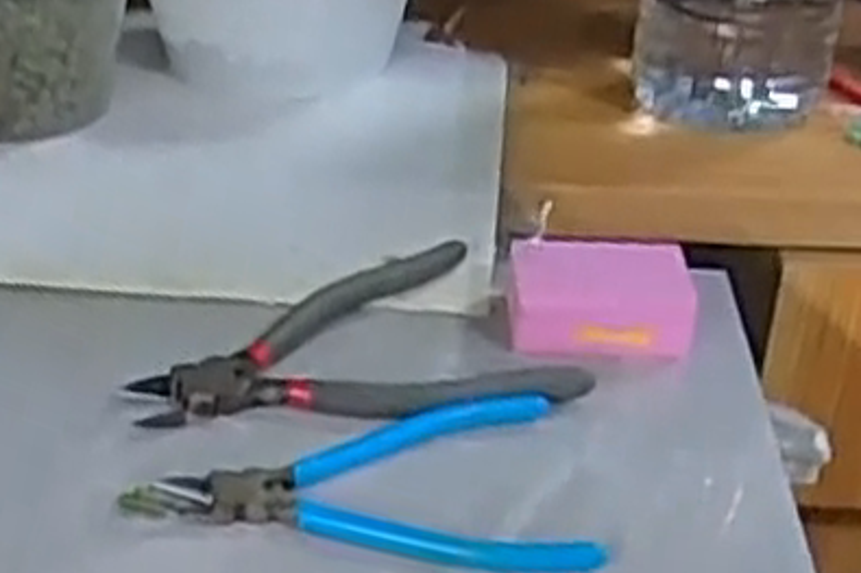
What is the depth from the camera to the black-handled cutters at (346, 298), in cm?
61.6
